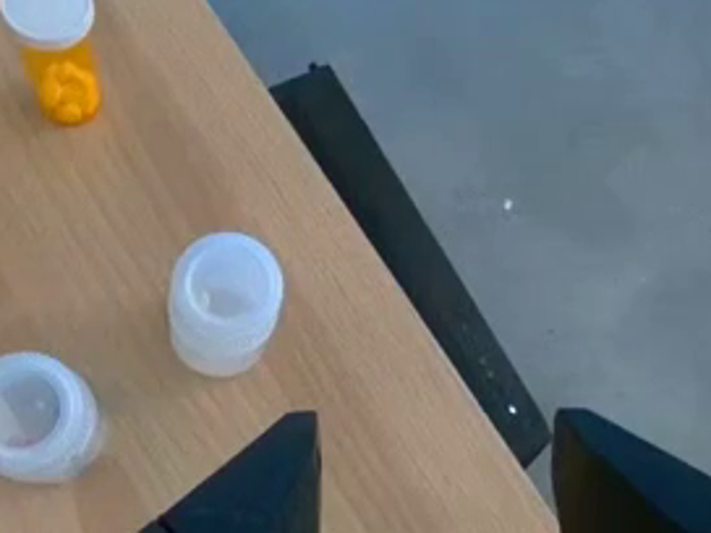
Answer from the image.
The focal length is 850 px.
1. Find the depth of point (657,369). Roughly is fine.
1.4m
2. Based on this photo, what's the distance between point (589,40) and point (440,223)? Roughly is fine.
0.5m
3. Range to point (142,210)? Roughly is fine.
0.3m
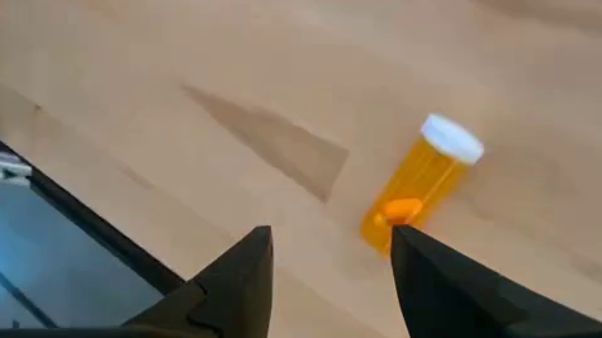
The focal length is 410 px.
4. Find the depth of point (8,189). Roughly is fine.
0.4m
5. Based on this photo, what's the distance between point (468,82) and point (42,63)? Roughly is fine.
0.3m
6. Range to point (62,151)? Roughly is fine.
0.3m
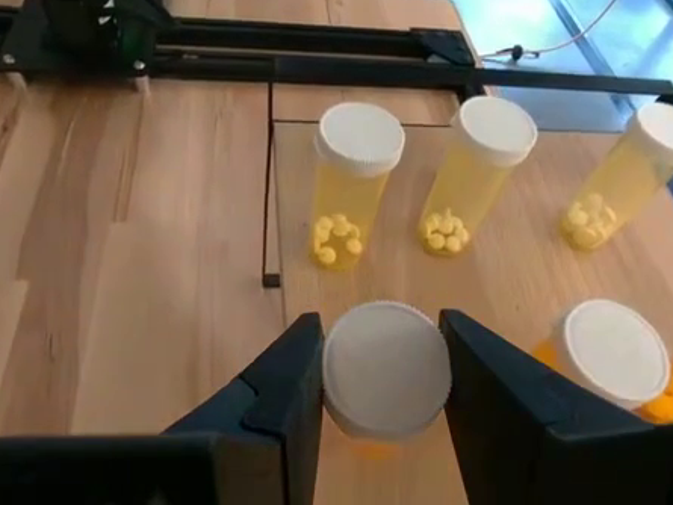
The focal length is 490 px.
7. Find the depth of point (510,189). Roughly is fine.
0.2m
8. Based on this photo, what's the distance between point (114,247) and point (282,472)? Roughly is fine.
0.3m
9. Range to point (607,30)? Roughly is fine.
2.4m
